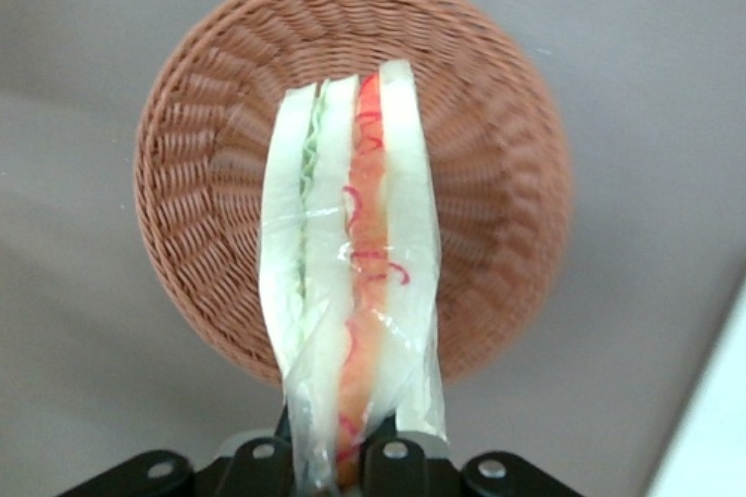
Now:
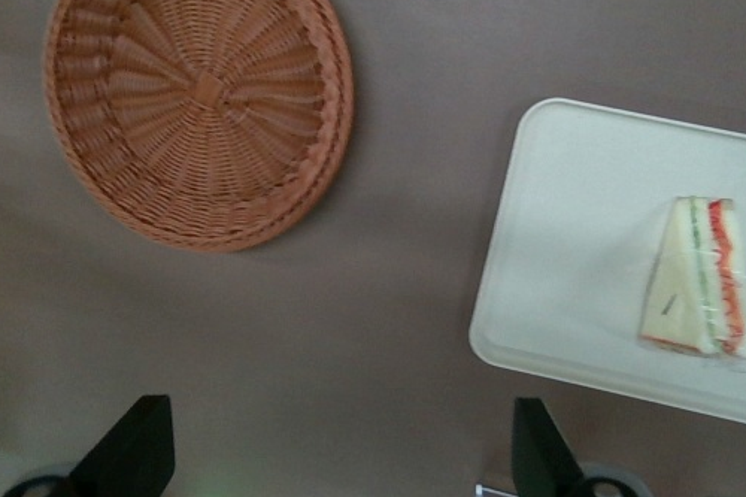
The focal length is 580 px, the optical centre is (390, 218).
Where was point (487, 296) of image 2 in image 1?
[668, 468]
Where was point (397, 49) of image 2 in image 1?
[604, 163]
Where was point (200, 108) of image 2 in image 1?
hidden
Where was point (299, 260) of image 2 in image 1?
hidden
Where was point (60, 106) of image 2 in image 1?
[153, 196]
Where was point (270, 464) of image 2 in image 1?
out of view
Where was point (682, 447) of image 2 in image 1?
out of view
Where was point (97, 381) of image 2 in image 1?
out of view
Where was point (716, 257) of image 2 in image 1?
out of view
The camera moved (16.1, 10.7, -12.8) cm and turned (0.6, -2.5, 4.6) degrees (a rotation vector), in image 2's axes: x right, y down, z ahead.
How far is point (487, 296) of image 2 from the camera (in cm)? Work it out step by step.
Match in image 1: (668, 468)
Lens distortion: small
Without the rotation = (668, 468) rotated by (-0.6, 2.5, -4.6) degrees = (721, 456)
Disparity in x = 721 - 487 = 234 px
Pixels from centre = 721 - 390 = 331 px
Depth = (focal length · move right - pixels from centre · move ahead) / disparity = (580 · 16.1 - 331 · (-12.8)) / 234 = (9338 - (-4236.8)) / 234 = 13574.8 / 234 = 58.0 cm
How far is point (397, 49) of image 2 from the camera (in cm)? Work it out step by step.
Match in image 1: (604, 163)
Lens distortion: small
Without the rotation = (604, 163) rotated by (-0.6, 2.5, -4.6) degrees = (628, 150)
Disparity in x = 628 - 397 = 231 px
Pixels from centre = 628 - 390 = 238 px
Depth = (focal length · move right - pixels from centre · move ahead) / disparity = (580 · 16.1 - 238 · (-12.8)) / 231 = (9338 - (-3046.4)) / 231 = 12384.4 / 231 = 53.6 cm
